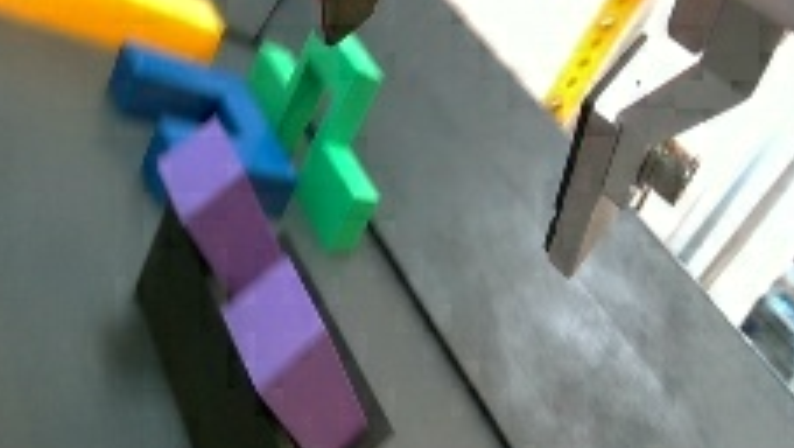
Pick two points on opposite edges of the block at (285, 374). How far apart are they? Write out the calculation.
Real span: about 3.3 cm
Endpoints: (256, 389), (334, 350)
Span in the image = sqrt((334 - 256)^2 + (389 - 350)^2) = 87 px
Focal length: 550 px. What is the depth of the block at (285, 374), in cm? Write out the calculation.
Distance from the camera = focal length * real span / span in the image = 550 * 3.3 / 87 = 20.9 cm
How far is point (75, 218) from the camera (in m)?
0.293
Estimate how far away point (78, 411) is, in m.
0.230
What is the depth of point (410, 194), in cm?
50.8
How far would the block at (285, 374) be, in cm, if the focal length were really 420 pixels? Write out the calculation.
Distance from the camera = focal length * real span / span in the image = 420 * 3.3 / 87 = 15.9 cm
